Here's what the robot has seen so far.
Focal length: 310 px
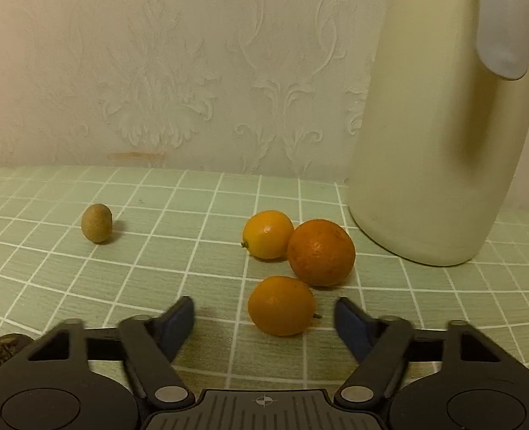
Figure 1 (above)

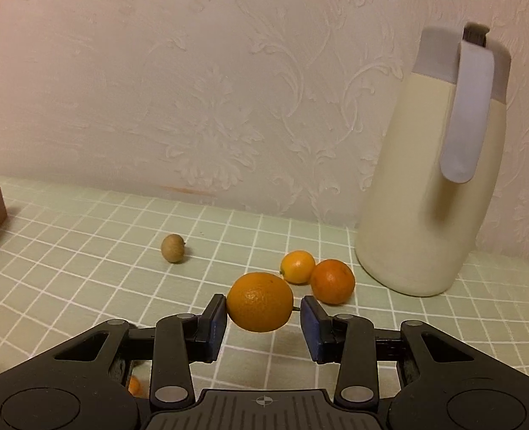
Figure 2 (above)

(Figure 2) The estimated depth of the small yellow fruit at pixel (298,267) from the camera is 29.5 cm.
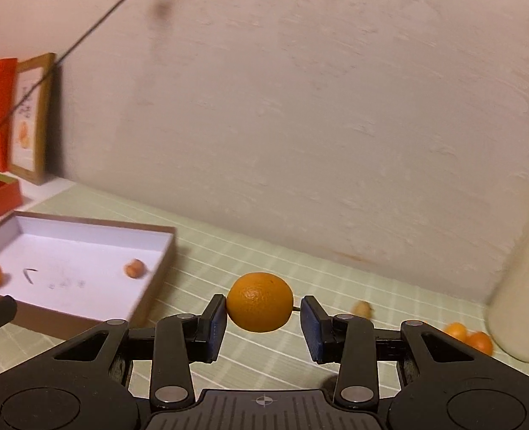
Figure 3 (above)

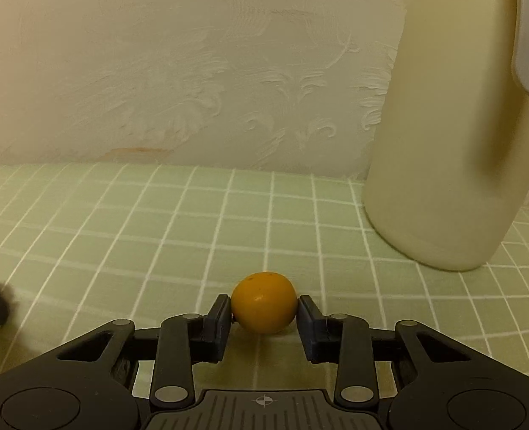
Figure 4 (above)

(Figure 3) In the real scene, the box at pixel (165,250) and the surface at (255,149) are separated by 21.9 cm, point to point.
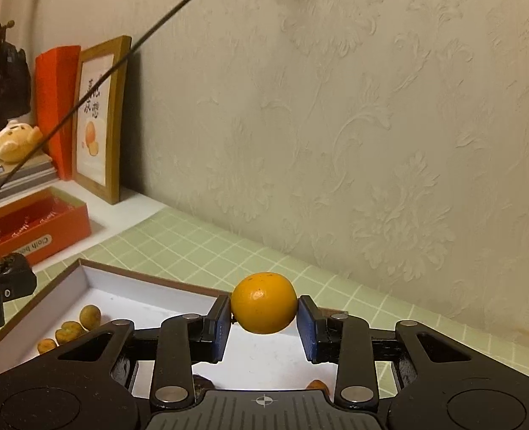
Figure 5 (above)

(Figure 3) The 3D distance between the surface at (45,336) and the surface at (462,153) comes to 57.8 cm.
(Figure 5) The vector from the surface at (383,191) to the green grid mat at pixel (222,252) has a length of 23.3 cm.
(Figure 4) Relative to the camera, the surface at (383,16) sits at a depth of 22.0 cm.
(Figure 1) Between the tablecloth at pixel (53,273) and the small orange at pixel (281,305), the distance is 15.9 cm.
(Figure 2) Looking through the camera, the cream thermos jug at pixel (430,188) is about 25.0 cm away.
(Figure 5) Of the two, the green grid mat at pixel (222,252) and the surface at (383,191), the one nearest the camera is the surface at (383,191).
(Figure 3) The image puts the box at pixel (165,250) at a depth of 39.8 cm.
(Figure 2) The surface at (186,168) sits 42.8 cm from the camera.
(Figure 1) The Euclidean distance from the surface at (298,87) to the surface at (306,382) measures 25.4 cm.
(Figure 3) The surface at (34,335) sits 27.2 cm from the camera.
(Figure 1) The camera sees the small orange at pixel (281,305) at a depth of 15.3 cm.
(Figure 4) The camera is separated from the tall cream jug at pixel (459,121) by 14.0 cm.
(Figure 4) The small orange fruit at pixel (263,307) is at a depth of 12.8 cm.
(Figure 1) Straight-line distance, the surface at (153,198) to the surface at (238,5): 19.6 cm.
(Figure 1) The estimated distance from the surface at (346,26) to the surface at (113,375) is 31.6 cm.
